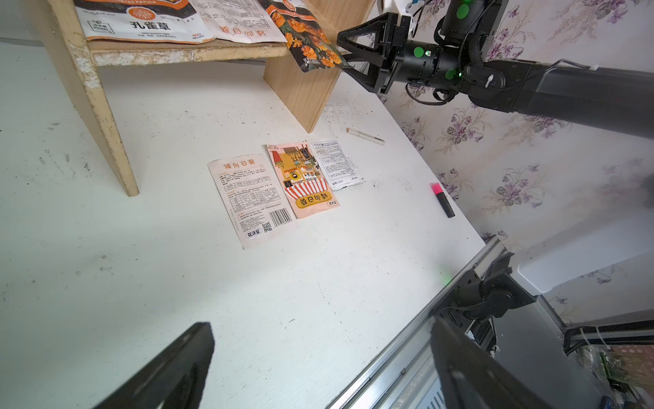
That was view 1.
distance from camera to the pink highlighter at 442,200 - 0.685 m
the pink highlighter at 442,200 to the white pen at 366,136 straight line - 0.290 m
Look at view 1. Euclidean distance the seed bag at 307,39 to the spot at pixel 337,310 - 0.417 m
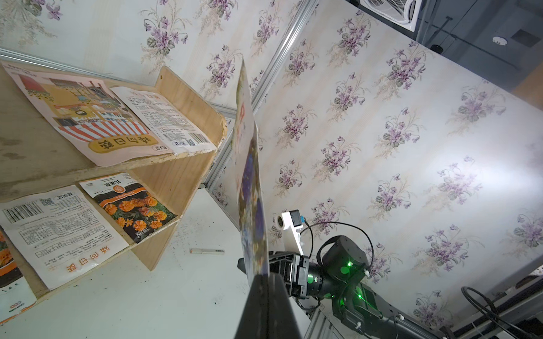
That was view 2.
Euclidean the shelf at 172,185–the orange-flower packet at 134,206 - 0.086 m
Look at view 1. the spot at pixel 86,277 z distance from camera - 0.284 m
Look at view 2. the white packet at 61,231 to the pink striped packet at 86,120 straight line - 0.212 m
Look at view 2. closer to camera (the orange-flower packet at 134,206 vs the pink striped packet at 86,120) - the pink striped packet
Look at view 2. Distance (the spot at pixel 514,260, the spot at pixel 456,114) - 0.439 m
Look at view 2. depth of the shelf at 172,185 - 0.498 m
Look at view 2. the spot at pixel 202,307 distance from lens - 0.597 m
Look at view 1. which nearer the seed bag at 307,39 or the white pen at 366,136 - the seed bag
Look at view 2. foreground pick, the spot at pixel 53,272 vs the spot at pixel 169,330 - the spot at pixel 53,272
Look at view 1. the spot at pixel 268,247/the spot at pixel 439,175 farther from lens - the spot at pixel 439,175
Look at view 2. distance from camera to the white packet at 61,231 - 0.344 m
